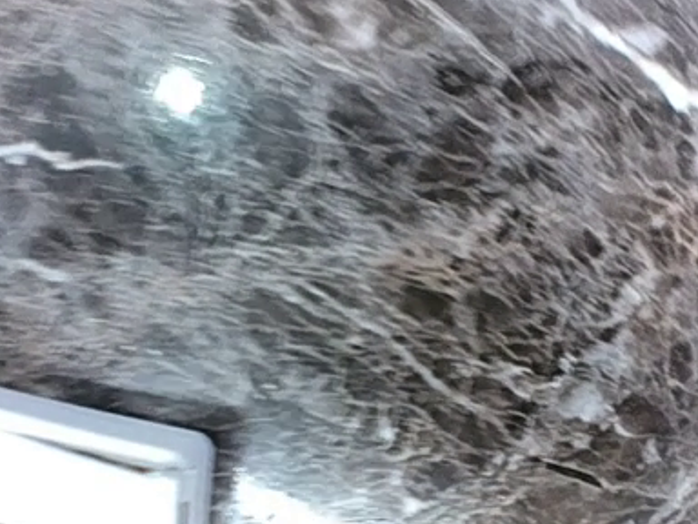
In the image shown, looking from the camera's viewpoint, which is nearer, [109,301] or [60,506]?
[60,506]

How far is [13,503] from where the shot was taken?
142mm

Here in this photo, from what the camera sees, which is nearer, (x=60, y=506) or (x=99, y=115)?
(x=60, y=506)

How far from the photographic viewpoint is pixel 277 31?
15.6 cm

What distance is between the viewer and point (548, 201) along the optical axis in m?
0.15

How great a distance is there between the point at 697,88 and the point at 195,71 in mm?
134

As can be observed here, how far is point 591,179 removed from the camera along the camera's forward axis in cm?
14.8

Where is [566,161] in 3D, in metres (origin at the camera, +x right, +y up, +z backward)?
(0.054, 0.026, -0.149)

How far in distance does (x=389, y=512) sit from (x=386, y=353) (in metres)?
0.04

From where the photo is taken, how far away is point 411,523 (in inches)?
6.00

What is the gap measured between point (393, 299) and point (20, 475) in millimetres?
109

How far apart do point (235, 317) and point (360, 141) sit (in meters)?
0.06

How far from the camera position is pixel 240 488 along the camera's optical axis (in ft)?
0.52

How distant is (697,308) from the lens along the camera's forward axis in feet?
0.47

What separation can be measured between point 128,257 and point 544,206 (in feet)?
0.36

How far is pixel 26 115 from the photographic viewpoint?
0.541 feet

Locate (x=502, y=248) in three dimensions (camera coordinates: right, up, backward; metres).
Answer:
(0.038, 0.004, -0.150)

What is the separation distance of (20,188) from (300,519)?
0.408ft

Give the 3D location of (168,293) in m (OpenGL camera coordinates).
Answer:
(-0.048, -0.008, -0.160)

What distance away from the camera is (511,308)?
15.0 cm
